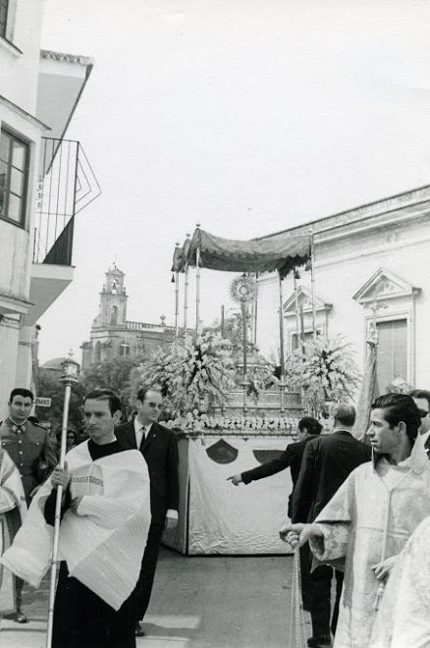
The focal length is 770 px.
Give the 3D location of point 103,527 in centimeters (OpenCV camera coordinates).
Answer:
(-57, 105, 394)

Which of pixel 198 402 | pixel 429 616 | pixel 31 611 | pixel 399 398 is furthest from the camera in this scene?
pixel 198 402

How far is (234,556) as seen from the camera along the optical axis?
8.98 metres

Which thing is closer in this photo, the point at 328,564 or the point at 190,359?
the point at 328,564

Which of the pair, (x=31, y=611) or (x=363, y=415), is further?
(x=363, y=415)

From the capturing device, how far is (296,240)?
40.8 feet

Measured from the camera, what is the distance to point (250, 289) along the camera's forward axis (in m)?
14.0

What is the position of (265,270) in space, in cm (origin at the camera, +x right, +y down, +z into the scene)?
(90, -94, 1352)

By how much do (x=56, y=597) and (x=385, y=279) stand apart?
47.6 ft

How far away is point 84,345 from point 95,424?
24764mm

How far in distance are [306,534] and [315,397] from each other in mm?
7636

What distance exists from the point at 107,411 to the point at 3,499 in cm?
120

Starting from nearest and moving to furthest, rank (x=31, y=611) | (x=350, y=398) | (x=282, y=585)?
1. (x=31, y=611)
2. (x=282, y=585)
3. (x=350, y=398)

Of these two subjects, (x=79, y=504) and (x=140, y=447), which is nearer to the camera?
(x=79, y=504)

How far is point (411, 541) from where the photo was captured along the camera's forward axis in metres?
2.51

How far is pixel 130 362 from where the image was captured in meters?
57.4

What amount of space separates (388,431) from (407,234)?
1429cm

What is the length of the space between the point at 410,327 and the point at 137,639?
1264cm

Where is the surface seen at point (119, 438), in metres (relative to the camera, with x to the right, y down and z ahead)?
(-0.77, 0.93, 6.21)

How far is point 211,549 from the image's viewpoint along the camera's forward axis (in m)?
8.95

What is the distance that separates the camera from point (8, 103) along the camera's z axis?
9531 mm

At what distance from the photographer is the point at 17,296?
9.88 m

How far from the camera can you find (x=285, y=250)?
12.4 metres
